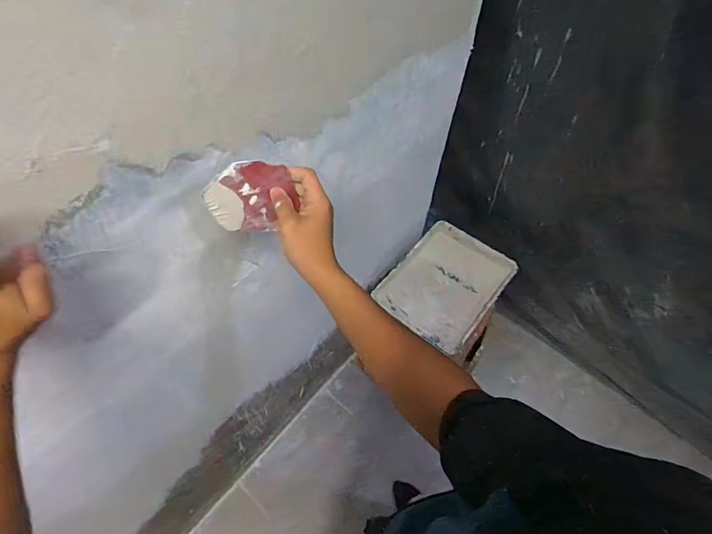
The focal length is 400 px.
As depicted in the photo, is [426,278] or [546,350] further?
[546,350]

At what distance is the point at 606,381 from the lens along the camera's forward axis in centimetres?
137.5

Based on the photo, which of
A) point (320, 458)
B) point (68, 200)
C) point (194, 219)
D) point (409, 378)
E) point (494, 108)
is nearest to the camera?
point (68, 200)

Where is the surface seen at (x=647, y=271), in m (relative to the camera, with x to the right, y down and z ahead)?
(0.686, 0.011, 0.947)

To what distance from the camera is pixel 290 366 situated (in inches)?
42.46

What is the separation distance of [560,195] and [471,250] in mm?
274

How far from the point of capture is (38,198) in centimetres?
34.7

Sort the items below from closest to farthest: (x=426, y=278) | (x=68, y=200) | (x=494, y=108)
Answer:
(x=68, y=200), (x=494, y=108), (x=426, y=278)

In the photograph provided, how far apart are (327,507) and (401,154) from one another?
1074 mm

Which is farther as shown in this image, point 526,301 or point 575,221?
point 526,301

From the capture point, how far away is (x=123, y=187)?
0.406 metres

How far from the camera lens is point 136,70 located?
1.164 ft

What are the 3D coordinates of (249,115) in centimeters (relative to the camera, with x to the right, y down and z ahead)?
(-12.5, -17.8, 47.2)

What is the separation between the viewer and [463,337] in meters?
1.049

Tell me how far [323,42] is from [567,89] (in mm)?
525

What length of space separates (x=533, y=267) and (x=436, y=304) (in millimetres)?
422

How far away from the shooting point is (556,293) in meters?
1.290

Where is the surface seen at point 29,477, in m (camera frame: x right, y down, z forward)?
(-0.735, 0.474, 0.905)

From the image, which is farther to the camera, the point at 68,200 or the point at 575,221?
the point at 575,221

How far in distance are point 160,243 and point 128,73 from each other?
7.82 inches

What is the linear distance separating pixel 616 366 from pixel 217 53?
1432mm

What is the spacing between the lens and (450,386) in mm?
419

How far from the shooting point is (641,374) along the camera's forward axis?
1243mm
